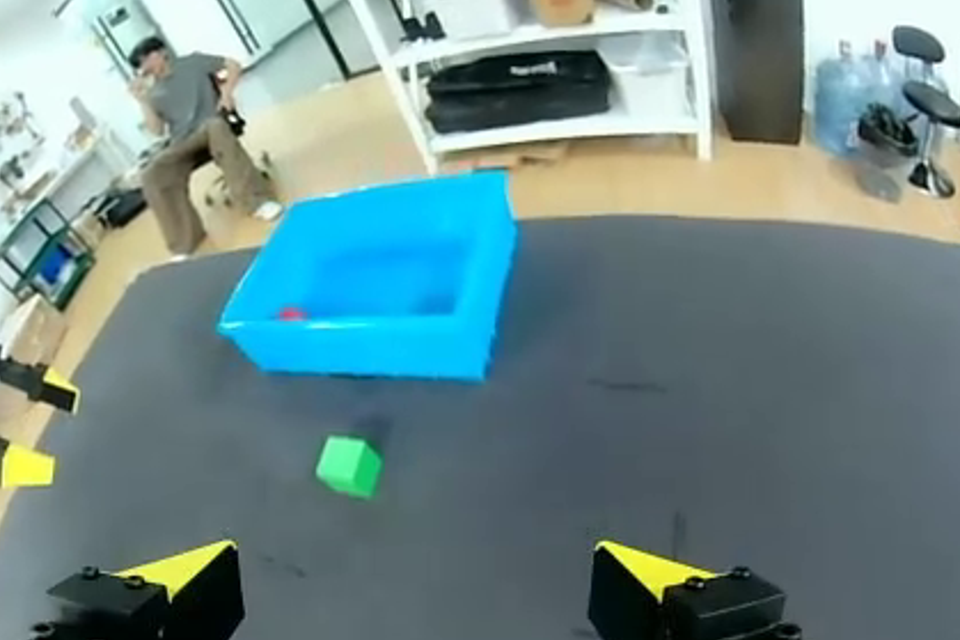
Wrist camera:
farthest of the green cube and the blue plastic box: The blue plastic box
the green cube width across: 43 millimetres
